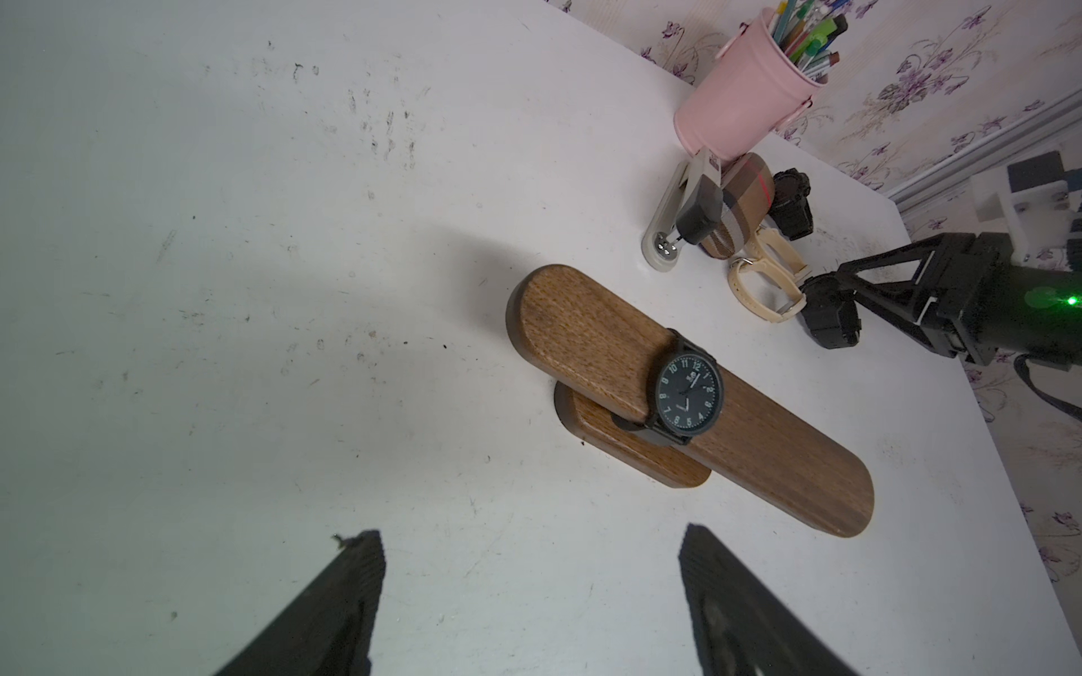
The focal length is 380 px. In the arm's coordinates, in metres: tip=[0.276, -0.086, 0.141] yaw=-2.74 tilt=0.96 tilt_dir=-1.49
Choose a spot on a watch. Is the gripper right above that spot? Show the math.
Watch: pixel (685, 383)
Where the gripper would land: (437, 530)
Gap right in the picture ≈ 0.103 m
Gap up in the picture ≈ 0.063 m
Picture right, in the arm's axes = (cos(yaw), sin(yaw)) = (cos(-2.74), sin(-2.74)) = (-0.920, -0.391)
Picture up, in the arm's axes = (-sin(yaw), cos(yaw)) = (0.391, -0.920)
Move = gap right × picture right + gap up × picture up = 0.103 × (-0.920, -0.391) + 0.063 × (0.391, -0.920) = (-0.070, -0.098) m
Goal = tip + move = (0.276, -0.086) + (-0.070, -0.098) = (0.206, -0.184) m
Distance to move = √((-0.070)² + (-0.098)²) = 0.120 m
Lined up (within 0.02 m)? 0.120 ≥ 0.02, so no
